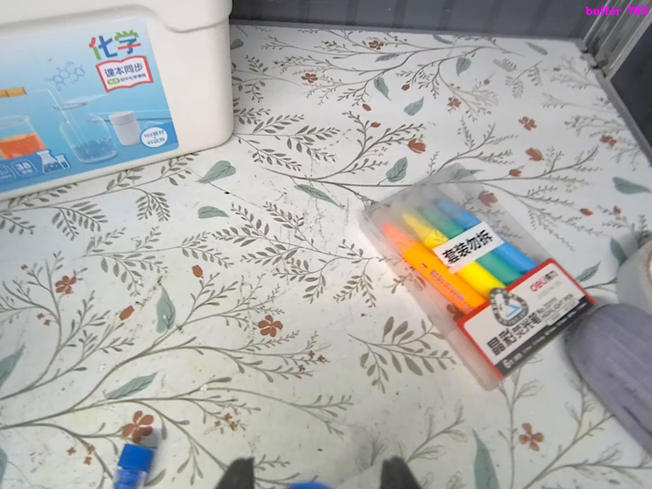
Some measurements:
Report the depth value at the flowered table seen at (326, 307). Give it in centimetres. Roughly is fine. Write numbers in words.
twenty-seven centimetres
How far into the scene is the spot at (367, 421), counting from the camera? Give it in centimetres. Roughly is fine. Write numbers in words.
twenty-three centimetres
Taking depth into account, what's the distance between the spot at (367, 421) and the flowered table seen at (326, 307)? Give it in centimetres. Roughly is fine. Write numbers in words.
seven centimetres
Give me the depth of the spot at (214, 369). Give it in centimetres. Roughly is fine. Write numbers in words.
twenty-four centimetres
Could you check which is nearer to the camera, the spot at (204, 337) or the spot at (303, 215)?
the spot at (204, 337)
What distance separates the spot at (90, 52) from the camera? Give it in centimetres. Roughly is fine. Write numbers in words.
twenty-three centimetres
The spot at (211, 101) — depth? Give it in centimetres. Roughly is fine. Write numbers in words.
twenty-nine centimetres
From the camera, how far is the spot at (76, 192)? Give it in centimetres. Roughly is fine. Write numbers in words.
thirty centimetres
